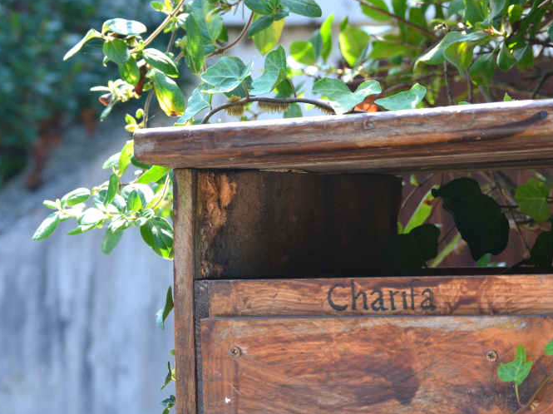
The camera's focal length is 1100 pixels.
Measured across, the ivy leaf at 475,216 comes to 0.041 metres.
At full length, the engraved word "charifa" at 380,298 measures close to 0.072 metres.
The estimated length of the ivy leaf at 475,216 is 0.076 metres.
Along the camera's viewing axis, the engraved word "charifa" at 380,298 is 0.754 metres out.
